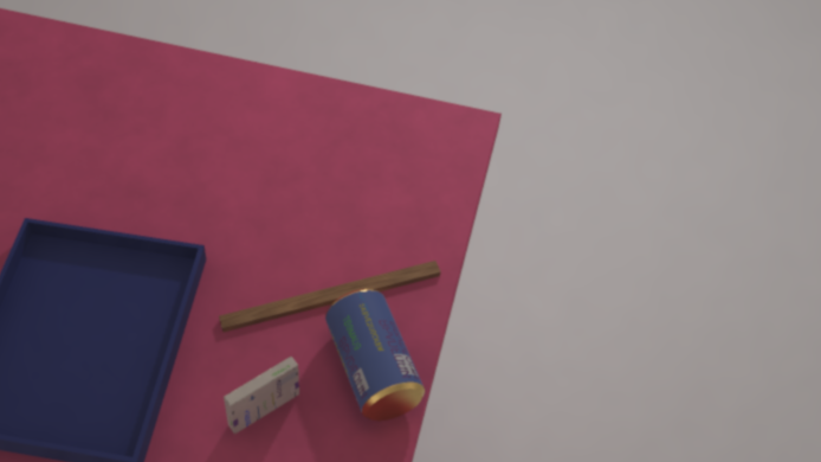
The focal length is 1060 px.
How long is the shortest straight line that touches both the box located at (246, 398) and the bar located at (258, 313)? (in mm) 83 millimeters
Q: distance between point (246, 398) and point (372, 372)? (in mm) 124 millimeters
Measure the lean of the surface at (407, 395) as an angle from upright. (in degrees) 1 degree
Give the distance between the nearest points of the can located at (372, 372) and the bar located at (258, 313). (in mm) 29 millimeters
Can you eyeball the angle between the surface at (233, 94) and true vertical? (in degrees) 90 degrees
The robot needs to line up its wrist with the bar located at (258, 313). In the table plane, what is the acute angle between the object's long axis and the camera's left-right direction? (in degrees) 20 degrees
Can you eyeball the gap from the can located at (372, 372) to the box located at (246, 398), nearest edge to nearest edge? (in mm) 48 millimeters
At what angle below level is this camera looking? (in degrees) 53 degrees
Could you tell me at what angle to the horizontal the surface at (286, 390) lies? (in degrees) 90 degrees
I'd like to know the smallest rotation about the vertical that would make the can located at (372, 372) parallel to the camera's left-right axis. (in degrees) 69 degrees
